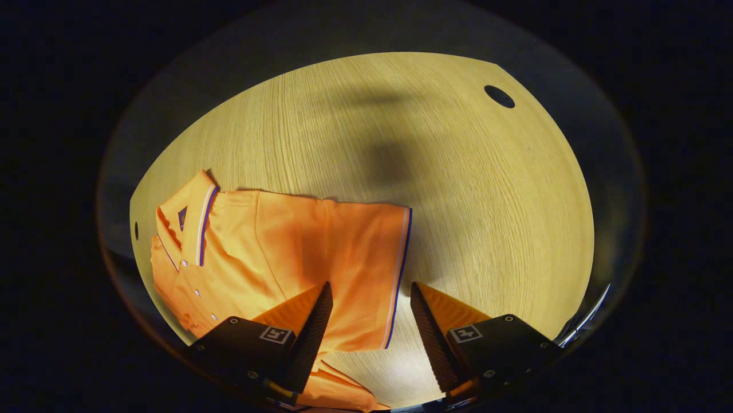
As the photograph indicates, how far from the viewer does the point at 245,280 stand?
0.141 metres

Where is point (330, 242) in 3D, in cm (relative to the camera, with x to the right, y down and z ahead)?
(-3.0, 2.9, 14.9)

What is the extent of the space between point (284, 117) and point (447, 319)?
244mm

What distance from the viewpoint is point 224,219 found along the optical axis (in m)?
0.148

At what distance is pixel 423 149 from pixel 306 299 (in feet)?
0.556

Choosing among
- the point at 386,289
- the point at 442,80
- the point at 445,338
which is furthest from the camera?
the point at 442,80

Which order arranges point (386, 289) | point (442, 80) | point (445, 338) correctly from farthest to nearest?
point (442, 80) → point (386, 289) → point (445, 338)

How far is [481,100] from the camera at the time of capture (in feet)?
0.522

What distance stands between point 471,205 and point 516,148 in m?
0.114

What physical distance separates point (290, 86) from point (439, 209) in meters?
0.240

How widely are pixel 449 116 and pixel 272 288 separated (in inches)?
10.21

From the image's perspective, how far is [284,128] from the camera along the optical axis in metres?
0.159

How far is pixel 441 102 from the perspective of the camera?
15.9cm

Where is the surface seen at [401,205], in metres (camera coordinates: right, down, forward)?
(0.028, -0.006, 0.151)

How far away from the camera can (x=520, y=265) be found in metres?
0.140

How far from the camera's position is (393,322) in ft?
0.462

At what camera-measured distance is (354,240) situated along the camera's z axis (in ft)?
0.485

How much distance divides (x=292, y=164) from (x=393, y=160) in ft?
0.299

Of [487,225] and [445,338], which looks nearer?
[445,338]

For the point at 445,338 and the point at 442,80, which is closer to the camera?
the point at 445,338

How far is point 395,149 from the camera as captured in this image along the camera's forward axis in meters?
0.156

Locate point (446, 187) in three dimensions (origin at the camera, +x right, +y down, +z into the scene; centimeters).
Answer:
(6.9, -2.4, 15.0)
